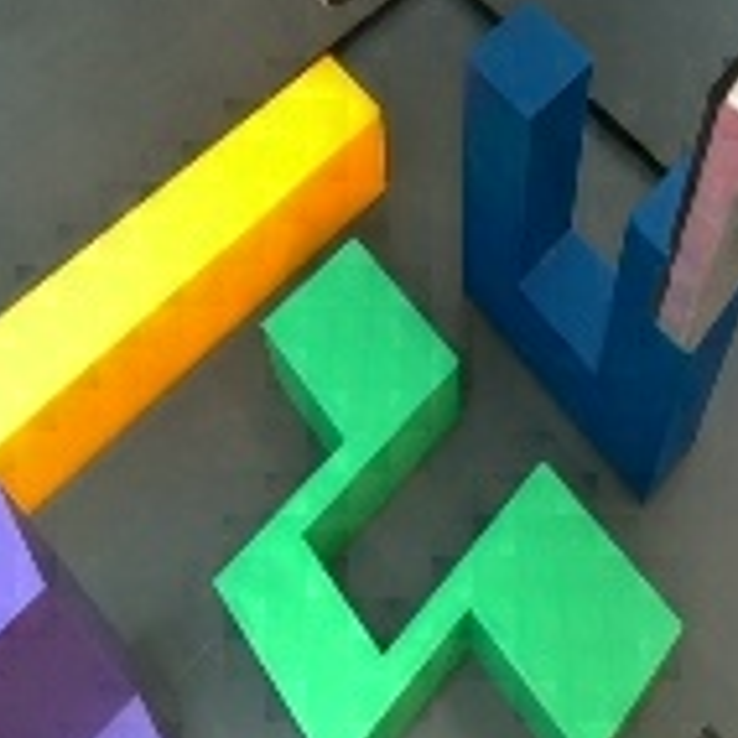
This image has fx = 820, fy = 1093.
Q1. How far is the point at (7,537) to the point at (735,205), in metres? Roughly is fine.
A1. about 0.17 metres

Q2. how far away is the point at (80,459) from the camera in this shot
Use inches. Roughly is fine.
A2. about 13 inches

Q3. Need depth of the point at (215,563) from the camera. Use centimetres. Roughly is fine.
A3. about 30 centimetres

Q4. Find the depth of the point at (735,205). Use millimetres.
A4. about 109 millimetres

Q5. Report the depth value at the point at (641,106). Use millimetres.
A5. about 355 millimetres

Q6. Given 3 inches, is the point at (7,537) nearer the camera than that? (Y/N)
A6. N

